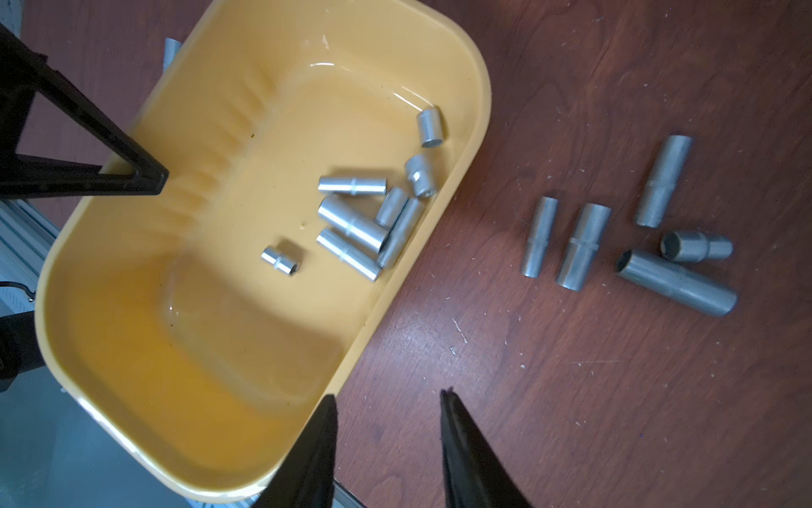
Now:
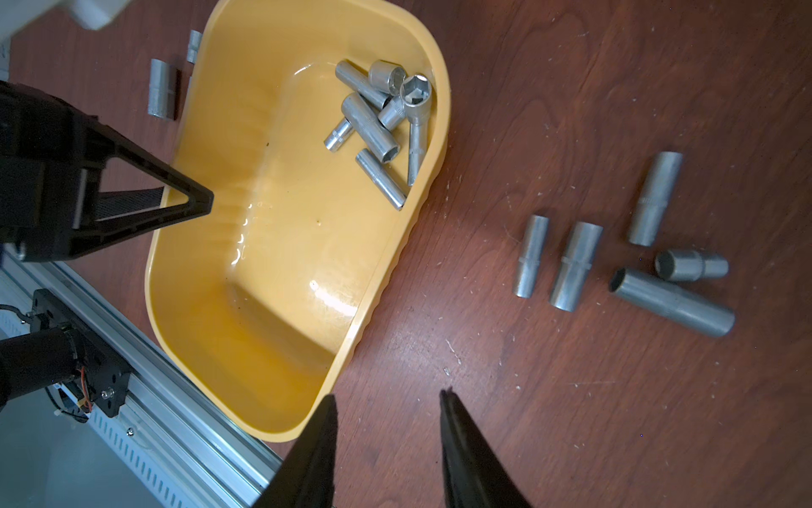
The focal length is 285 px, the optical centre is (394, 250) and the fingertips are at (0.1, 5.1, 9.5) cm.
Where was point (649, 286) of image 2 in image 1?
[655, 267]
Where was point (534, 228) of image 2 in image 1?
[543, 210]
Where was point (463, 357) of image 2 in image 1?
[469, 336]
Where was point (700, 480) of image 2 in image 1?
[698, 456]
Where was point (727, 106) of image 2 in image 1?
[737, 91]
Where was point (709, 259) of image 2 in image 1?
[714, 240]
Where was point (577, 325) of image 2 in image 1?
[583, 305]
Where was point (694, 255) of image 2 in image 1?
[699, 236]
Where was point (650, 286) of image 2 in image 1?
[655, 267]
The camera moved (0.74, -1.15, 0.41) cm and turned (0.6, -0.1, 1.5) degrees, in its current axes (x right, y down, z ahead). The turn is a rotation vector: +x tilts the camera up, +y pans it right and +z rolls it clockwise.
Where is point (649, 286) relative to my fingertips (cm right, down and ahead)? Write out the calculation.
In image 1: (655, 267)
Lens distortion: small
With the camera's turn undone = (655, 267) rotated by (-0.6, 0.1, -1.5) degrees = (656, 263)
Disparity in y = 263 - 286 = -23 px
Pixels from centre = 263 - 250 = 13 px
Depth = (focal length * move down - pixels from centre * move ahead) / disparity = (285 * (-1.15) - 13 * 0.41) / (-23) = (-327.75 - 5.33) / (-23) = -333.08 / (-23) = 14.5 cm
Right of the camera = (x - centre x) * depth / focal length = (649 - 394) * 14.5 / 285 = 13.0 cm
Down from the camera = (y - centre y) * depth / focal length = (286 - 250) * 14.5 / 285 = 1.8 cm
From the fingertips = (right, down, depth) - fingertips = (13.0, 1.8, 14.5) - (0.1, 5.1, 9.5) = (12.9, -3.3, 5.0) cm
Would closing now pinch that exact spot? no
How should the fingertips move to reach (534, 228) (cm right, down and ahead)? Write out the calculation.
In image 1: (543, 210)
Lens distortion: small
With the camera's turn undone = (543, 210) rotated by (-0.6, 0.1, -1.5) degrees = (542, 209)
Disparity in y = 209 - 228 = -19 px
Pixels from centre = 209 - 250 = -41 px
Depth = (focal length * move down - pixels from centre * move ahead) / disparity = (285 * (-1.15) - (-41) * 0.41) / (-19) = (-327.75 - (-16.81)) / (-19) = -310.94 / (-19) = 16.4 cm
Right of the camera = (x - centre x) * depth / focal length = (534 - 394) * 16.4 / 285 = 8.1 cm
Down from the camera = (y - centre y) * depth / focal length = (228 - 250) * 16.4 / 285 = -1.3 cm
From the fingertips = (right, down, depth) - fingertips = (8.1, -1.3, 16.4) - (0.1, 5.1, 9.5) = (8.0, -6.4, 6.9) cm
Would closing now pinch that exact spot? no
